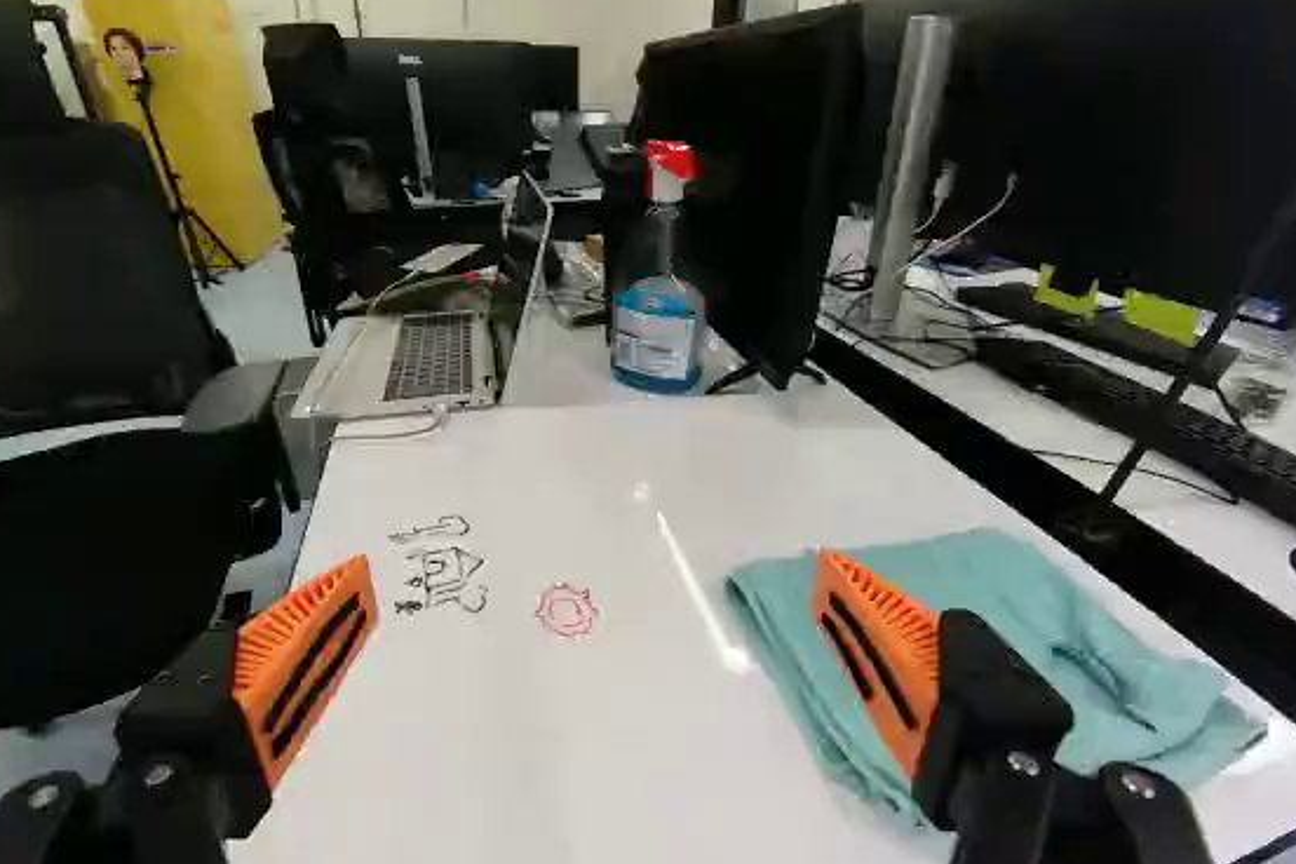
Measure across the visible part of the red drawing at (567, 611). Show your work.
Real size ≈ 4.3 cm
Edge pixels: (536, 611), (597, 611)
Size in the image = 597 - 536 = 61 px
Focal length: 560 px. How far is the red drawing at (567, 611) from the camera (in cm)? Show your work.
Depth = focal length × real size / size in the image = 560 × 4.3 / 61 = 39.5 cm
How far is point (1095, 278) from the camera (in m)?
0.606
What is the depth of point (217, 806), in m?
0.105
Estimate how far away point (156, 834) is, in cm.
9.1
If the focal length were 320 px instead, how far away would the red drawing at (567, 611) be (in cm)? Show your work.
Depth = focal length × real size / size in the image = 320 × 4.3 / 61 = 22.6 cm
